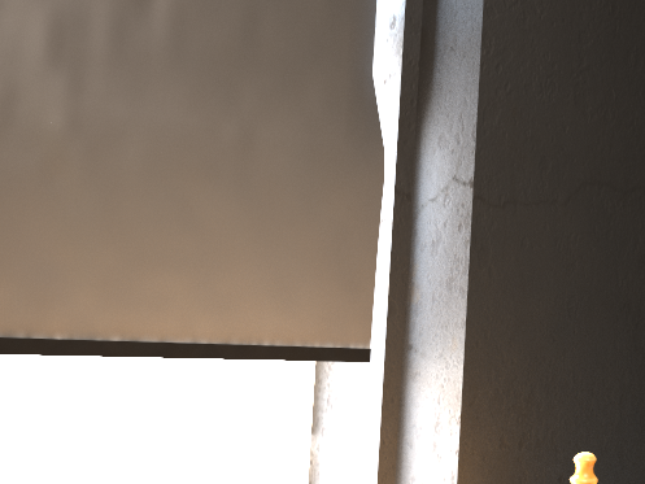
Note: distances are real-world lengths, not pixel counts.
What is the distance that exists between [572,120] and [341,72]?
1.74 ft

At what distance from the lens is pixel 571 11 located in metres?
2.55

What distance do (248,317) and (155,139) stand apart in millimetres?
401

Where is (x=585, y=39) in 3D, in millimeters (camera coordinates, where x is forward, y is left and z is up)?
(2569, -599, 462)

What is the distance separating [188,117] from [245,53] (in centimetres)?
19

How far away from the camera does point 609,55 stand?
2.61 metres

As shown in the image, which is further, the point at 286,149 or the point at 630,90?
the point at 630,90

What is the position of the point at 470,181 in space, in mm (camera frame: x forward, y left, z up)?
(2395, -311, 128)

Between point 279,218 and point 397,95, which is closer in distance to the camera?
point 279,218

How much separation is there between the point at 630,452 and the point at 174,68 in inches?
53.1

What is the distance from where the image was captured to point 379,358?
254 centimetres

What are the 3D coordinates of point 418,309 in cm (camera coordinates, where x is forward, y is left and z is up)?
(251, -21, -15)

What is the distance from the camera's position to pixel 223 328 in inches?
91.3

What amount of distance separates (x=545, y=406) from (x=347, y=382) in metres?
0.46

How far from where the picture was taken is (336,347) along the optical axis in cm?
246

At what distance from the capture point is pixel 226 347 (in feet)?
7.61

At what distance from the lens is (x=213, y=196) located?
2303 millimetres

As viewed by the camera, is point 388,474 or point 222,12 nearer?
point 222,12

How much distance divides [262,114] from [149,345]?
1.70 feet

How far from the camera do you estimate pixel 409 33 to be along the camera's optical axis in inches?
101

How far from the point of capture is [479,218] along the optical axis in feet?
7.85
